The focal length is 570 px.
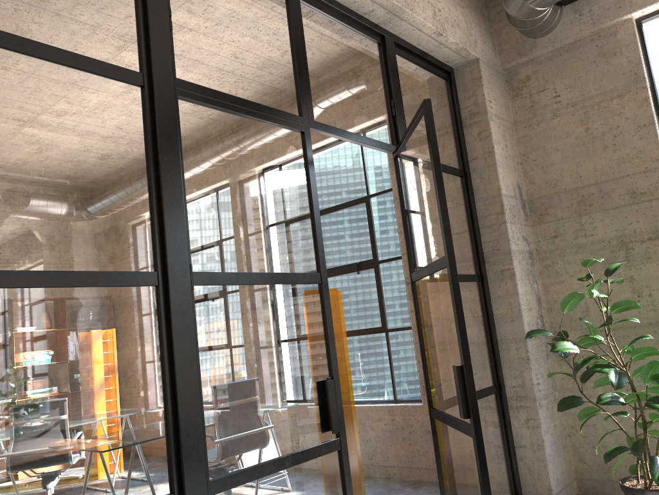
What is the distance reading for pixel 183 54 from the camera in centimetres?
233

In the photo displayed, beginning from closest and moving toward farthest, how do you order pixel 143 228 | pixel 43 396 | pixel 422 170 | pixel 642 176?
pixel 43 396 < pixel 143 228 < pixel 422 170 < pixel 642 176

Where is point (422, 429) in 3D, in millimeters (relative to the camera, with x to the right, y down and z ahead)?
(782, 1528, 4796)

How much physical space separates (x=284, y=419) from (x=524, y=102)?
3151 mm

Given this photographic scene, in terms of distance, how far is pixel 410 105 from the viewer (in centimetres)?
371

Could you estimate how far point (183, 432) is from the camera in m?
1.96

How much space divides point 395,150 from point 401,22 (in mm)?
837

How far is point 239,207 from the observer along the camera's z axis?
2.41 metres

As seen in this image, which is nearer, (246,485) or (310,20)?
(246,485)

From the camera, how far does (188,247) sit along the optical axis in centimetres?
212

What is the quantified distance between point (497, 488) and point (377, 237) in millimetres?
2391

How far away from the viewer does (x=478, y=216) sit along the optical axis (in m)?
4.07

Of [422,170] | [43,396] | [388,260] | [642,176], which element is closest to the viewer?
[43,396]

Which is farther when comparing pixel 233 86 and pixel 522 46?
pixel 522 46

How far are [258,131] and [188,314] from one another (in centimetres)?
94

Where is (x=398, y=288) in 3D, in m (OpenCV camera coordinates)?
(0.62, 0.36, 5.09)

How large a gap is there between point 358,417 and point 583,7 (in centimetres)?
379

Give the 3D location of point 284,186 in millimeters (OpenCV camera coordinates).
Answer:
(-207, -282, 2643)

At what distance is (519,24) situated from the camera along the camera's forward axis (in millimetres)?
4024

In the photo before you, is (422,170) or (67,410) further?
(422,170)

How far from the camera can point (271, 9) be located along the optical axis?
9.23 ft

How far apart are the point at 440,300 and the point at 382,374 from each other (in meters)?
2.55

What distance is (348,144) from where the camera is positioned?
5.53 metres
